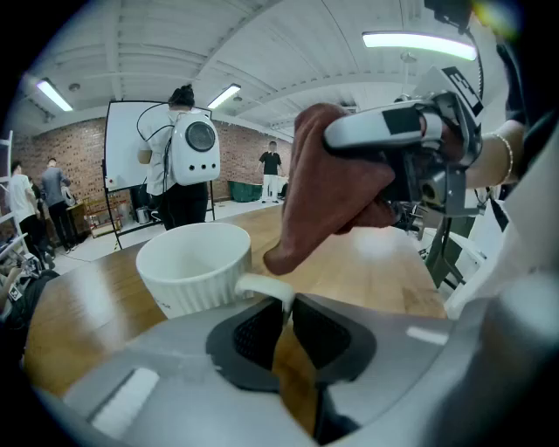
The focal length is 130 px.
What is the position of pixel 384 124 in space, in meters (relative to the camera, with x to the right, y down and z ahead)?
(0.075, -0.074, 0.067)

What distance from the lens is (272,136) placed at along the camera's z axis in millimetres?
4036

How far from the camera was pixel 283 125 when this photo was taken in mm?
3616

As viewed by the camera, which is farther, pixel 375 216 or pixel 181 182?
pixel 181 182

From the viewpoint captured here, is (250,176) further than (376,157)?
Yes

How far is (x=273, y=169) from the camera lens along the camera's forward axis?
3.48m

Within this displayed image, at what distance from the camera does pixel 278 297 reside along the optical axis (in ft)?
0.31

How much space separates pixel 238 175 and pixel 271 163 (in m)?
1.03

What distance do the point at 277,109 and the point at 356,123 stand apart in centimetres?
409.9

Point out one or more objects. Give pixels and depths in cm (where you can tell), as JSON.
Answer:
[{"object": "white ribbed mug", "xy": [196, 267]}, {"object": "reddish-brown cloth", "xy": [337, 188], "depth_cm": 8.9}]

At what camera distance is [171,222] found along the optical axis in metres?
0.80

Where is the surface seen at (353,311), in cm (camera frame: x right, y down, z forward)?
(4.5, 5.4, 7.0)

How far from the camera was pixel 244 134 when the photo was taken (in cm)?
339.6

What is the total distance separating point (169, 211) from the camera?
76.4 centimetres

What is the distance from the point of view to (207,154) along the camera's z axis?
0.68 metres

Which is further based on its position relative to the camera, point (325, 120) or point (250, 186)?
point (250, 186)

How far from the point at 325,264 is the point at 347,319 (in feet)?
0.57
